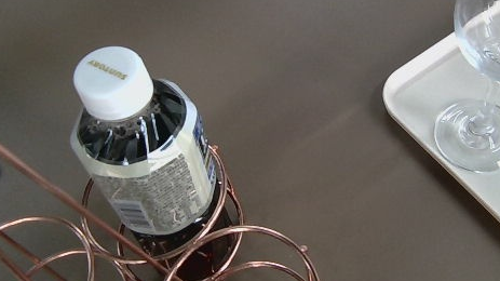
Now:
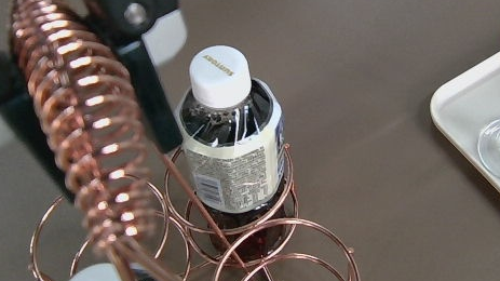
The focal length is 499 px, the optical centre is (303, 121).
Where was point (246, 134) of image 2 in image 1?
[159, 144]
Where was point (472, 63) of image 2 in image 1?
[425, 45]
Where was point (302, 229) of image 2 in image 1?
[252, 236]
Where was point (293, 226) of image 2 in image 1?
[239, 234]
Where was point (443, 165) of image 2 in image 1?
[399, 157]
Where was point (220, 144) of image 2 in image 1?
[131, 160]
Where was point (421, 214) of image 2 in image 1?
[378, 211]
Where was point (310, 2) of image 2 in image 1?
out of view
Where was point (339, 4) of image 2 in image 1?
out of view
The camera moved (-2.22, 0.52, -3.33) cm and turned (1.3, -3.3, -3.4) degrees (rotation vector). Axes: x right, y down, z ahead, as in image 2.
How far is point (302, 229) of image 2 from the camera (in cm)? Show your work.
Same point in image 1: (252, 236)
Lens distortion: small
With the camera's turn undone = (252, 236) rotated by (-1.3, 3.3, 3.4) degrees = (274, 245)
Parallax in x = 274 - 302 = -28 px
Pixels from centre = 274 - 303 = -29 px
Depth = (focal length × move right - pixels from centre × move ahead) / parallax = (499 × (-2.22) - (-29) × (-3.33)) / (-28) = (-1107.78 - 96.57) / (-28) = -1204.35 / (-28) = 43.0 cm
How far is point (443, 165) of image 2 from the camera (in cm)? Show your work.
Same point in image 1: (399, 157)
Lens distortion: small
With the camera's turn undone = (399, 157) rotated by (-1.3, 3.3, 3.4) degrees = (427, 176)
Parallax in x = 427 - 443 = -16 px
Pixels from centre = 427 - 303 = 124 px
Depth = (focal length × move right - pixels from centre × move ahead) / parallax = (499 × (-2.22) - 124 × (-3.33)) / (-16) = (-1107.78 - (-412.92)) / (-16) = -694.86 / (-16) = 43.4 cm
